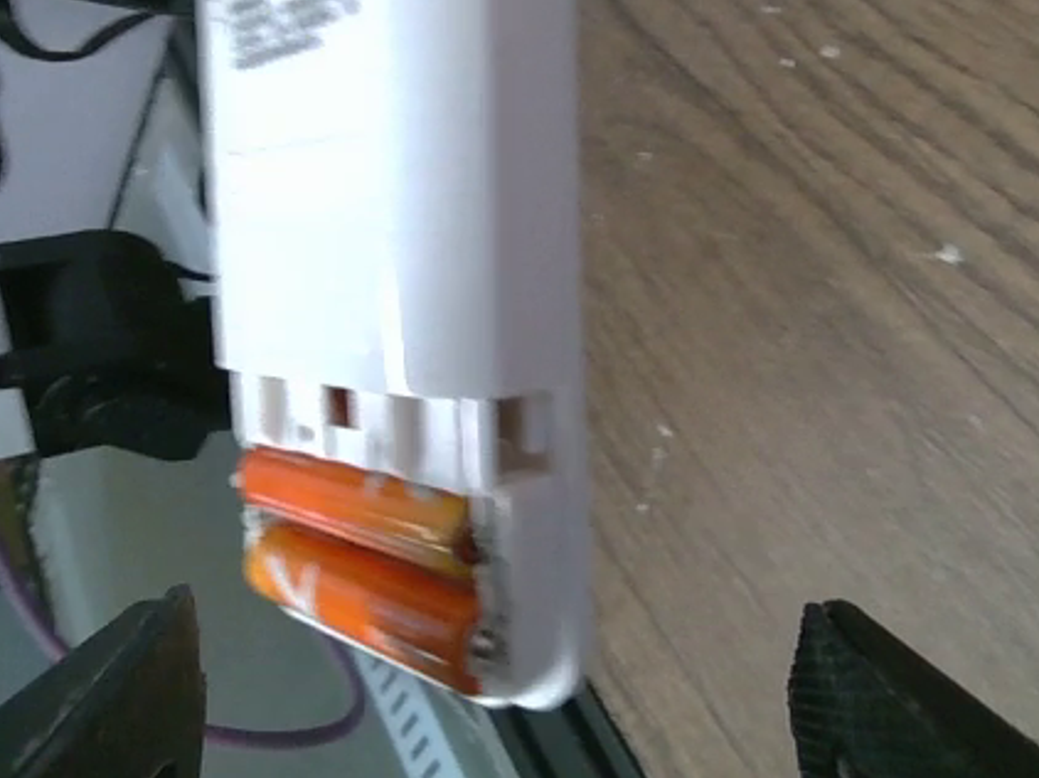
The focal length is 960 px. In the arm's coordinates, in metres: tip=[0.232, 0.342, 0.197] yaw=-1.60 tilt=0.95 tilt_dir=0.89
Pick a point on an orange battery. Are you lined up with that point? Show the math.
Orange battery: at (382, 604)
Where the gripper would land if lowered vertically: (546, 653)
Gap right in the image ≈ -0.018 m
Gap up in the image ≈ 0.003 m
Image right, in the arm's axes = (cos(yaw), sin(yaw)) = (cos(-1.60), sin(-1.60)) = (-0.029, -1.000)
Image up, in the arm's axes = (-sin(yaw), cos(yaw)) = (1.000, -0.029)
Move = gap right × image right + gap up × image up = -0.018 × (-0.029, -1.000) + 0.003 × (1.000, -0.029) = (0.004, 0.018) m
Target = tip + move = (0.232, 0.342) + (0.004, 0.018) = (0.236, 0.360) m
Length of the move = √(0.004² + 0.018²) = 0.018 m
Lined up (within 0.02 m)? 0.018 < 0.02, so yes
